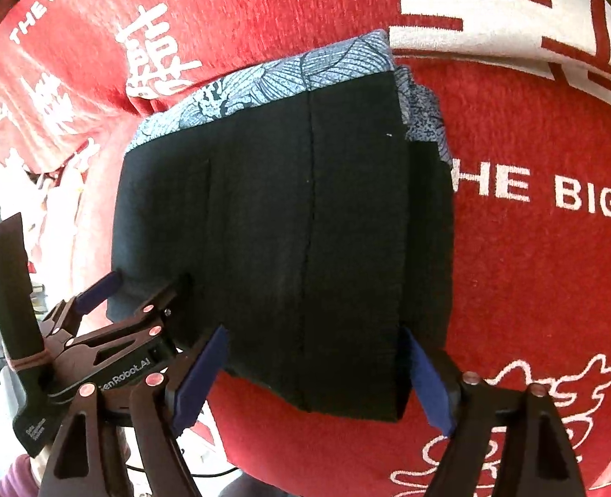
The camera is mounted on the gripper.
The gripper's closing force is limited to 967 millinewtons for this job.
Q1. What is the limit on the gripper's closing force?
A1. 967 millinewtons

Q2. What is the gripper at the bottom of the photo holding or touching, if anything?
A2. Its jaws are at the lower edge of a folded piece of black fabric.

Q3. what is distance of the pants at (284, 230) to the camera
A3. roughly 12.3 centimeters

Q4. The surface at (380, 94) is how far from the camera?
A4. roughly 10.0 centimeters

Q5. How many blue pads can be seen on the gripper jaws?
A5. Three

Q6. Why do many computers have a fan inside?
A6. The fan moves air to carry heat away from parts such as the processor.

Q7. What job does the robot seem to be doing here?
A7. It seems to be folding a garment.

